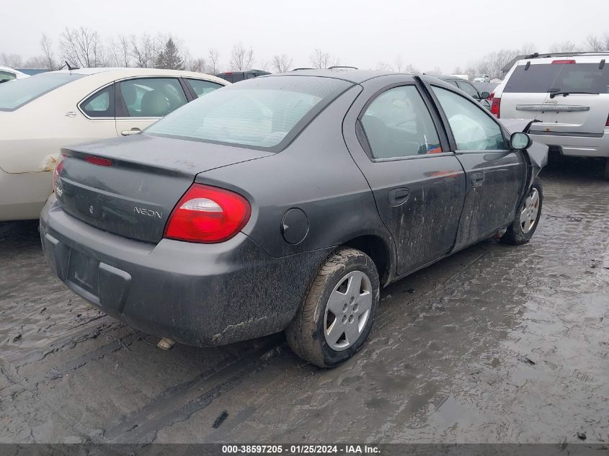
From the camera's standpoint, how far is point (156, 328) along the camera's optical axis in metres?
2.12

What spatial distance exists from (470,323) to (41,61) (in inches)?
3329

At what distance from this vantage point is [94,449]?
2051 millimetres

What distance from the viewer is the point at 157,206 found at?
6.87 feet

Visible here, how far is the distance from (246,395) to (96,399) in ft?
2.40

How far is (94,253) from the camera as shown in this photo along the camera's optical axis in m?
2.25

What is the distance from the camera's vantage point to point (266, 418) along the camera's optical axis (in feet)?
7.38

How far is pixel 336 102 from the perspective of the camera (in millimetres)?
2688

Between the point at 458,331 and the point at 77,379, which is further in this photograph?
the point at 458,331

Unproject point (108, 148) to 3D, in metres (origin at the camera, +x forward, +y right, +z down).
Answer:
(2.48, -1.01, -0.41)

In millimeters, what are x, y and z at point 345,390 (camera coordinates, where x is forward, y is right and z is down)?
(2447, 209, 830)

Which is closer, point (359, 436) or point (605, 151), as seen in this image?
point (359, 436)

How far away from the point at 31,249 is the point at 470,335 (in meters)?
3.73

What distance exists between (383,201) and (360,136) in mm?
387

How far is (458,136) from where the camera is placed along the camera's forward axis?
3459 millimetres

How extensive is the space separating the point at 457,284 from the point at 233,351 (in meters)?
1.90

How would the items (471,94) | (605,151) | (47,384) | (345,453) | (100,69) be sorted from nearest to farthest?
1. (345,453)
2. (47,384)
3. (100,69)
4. (605,151)
5. (471,94)

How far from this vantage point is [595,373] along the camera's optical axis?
8.53ft

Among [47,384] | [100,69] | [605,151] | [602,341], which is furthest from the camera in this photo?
[605,151]

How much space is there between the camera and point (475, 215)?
3.58 m

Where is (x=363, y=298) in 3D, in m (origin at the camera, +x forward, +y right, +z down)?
(2.71, 0.33, 0.40)

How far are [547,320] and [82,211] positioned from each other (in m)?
2.91
